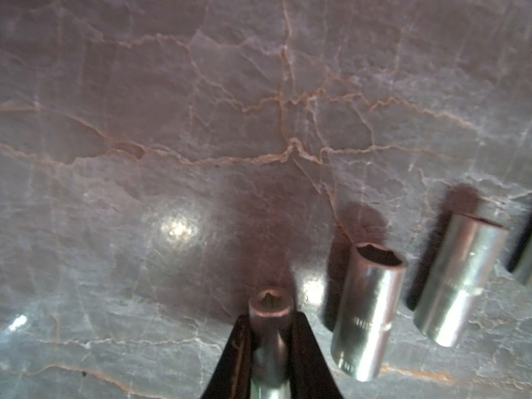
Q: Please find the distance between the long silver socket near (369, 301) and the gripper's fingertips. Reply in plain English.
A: The separation between the fingertips and the long silver socket near (369, 301) measures 42 millimetres.
